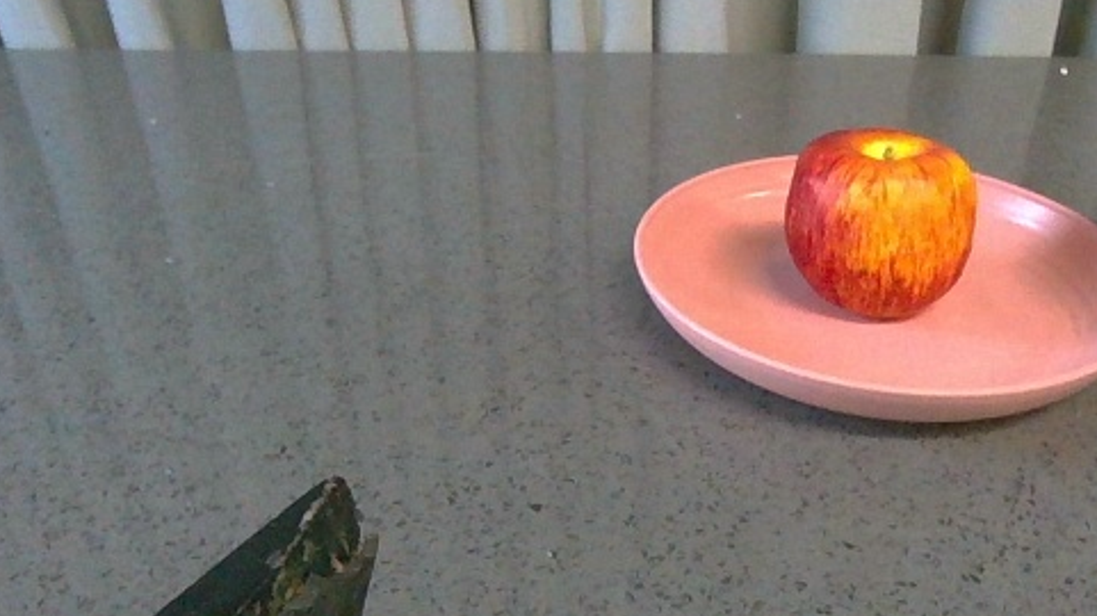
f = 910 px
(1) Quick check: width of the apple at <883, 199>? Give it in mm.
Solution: 69 mm or so.
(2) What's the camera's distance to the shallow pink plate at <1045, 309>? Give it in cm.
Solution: Maybe 35.5 cm.
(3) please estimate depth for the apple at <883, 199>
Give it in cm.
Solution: It's 31.8 cm away.
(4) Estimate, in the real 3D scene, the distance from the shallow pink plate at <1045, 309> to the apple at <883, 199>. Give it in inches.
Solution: I get 3.6 in.
